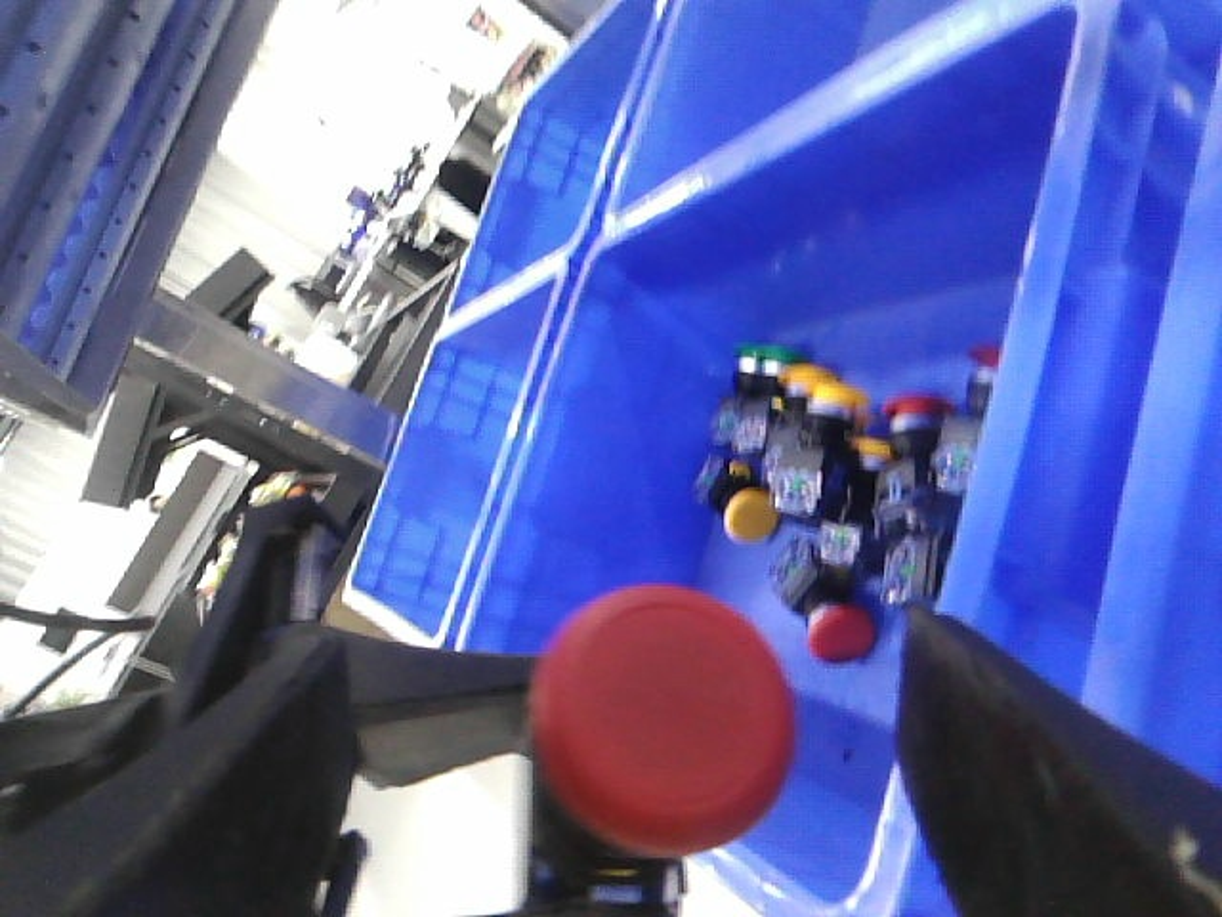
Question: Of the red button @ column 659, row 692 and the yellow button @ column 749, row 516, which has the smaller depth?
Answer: The red button.

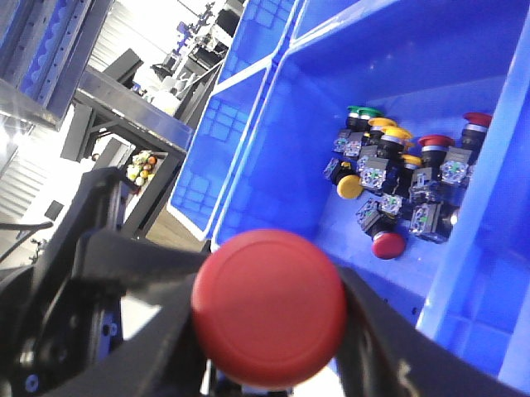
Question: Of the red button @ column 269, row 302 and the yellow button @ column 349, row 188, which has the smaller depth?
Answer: The red button.

